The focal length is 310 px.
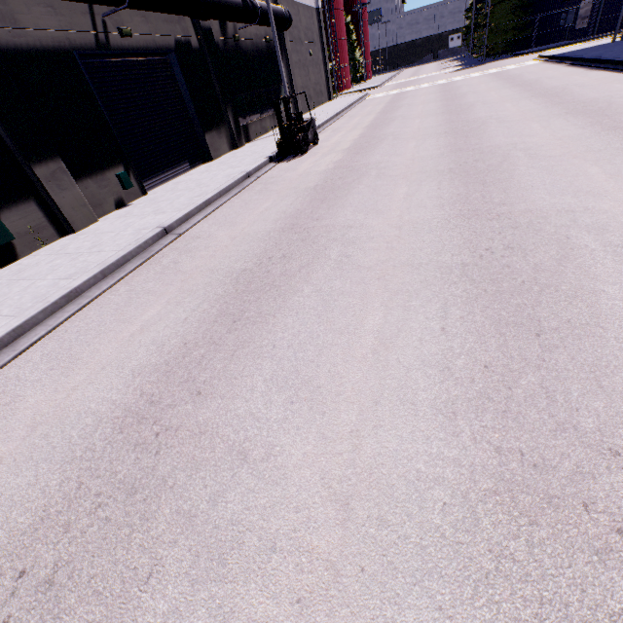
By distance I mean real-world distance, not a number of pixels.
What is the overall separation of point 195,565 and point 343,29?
59372 mm

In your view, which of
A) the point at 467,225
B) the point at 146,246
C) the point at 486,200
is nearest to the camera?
the point at 467,225

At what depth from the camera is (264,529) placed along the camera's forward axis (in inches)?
92.4

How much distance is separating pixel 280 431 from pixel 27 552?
2234mm

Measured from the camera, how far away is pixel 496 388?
9.46 feet

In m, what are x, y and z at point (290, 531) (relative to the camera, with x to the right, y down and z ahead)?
(-0.15, 1.62, 2.29)

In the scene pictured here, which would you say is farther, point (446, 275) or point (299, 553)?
point (446, 275)

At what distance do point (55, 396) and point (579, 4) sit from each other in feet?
179

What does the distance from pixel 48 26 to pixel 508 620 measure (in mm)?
15161

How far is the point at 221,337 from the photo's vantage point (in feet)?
14.3

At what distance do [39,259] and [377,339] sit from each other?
928cm

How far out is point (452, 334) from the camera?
3.54 m

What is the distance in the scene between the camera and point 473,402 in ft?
9.26

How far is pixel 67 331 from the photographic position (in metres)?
5.36

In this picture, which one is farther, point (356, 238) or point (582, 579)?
point (356, 238)

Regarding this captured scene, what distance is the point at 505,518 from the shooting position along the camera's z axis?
6.91ft

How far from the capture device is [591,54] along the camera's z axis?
65.6 feet

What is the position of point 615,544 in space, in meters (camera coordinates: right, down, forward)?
(1.85, 1.42, 1.90)

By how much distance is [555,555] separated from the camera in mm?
1913

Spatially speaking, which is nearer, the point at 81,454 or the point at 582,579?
the point at 582,579

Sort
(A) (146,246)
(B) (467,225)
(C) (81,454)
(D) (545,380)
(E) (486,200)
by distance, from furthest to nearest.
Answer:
(A) (146,246) > (E) (486,200) > (B) (467,225) > (C) (81,454) > (D) (545,380)

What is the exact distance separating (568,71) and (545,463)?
25.5m

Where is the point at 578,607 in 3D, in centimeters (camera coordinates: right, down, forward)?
(148, 164, 173)
